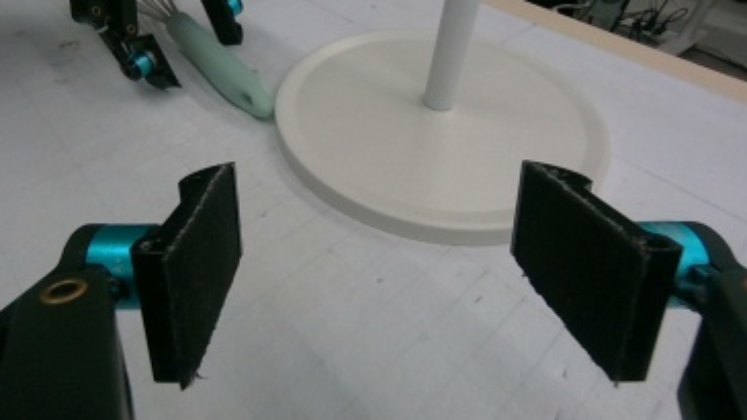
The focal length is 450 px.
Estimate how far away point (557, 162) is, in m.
0.250
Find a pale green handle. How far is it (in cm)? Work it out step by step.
Pixel: (234, 78)
Edges: (209, 78), (231, 53)
Apparent span = √((231 - 209)² + (78 - 53)²) = 33 px
Actual span ≈ 2.3 cm
Depth = focal length × actual span / apparent span = 450 × 2.3 / 33 = 31.4 cm
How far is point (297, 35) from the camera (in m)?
0.376
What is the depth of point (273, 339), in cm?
18.4
